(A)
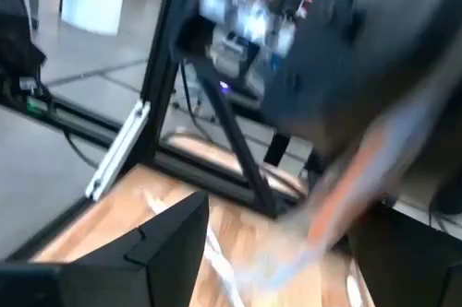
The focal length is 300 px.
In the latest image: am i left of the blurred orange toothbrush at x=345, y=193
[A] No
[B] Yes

B

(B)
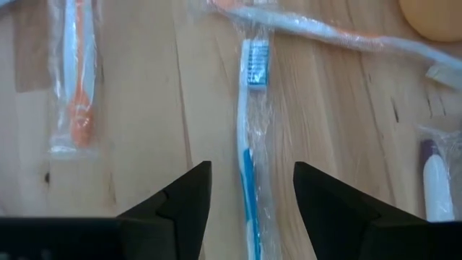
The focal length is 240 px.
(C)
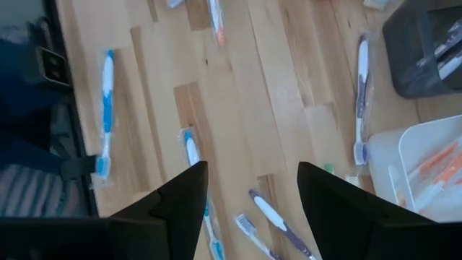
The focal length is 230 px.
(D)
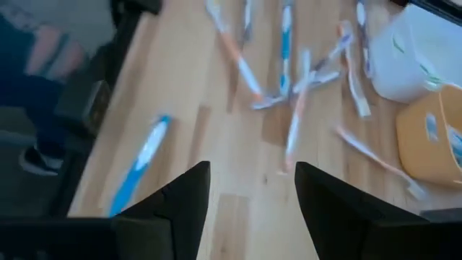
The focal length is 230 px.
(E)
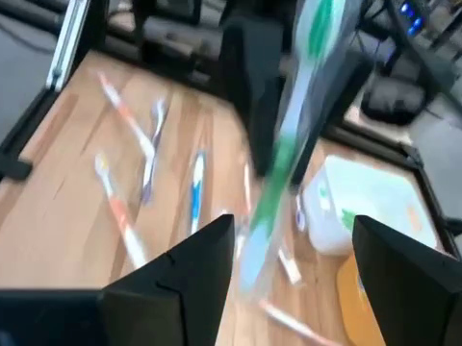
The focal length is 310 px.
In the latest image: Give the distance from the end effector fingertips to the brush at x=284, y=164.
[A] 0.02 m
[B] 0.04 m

B

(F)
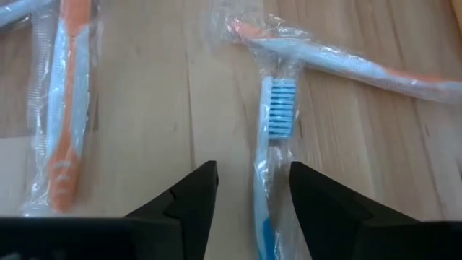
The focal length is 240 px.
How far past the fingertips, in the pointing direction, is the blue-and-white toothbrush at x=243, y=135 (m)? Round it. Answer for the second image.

0.03 m

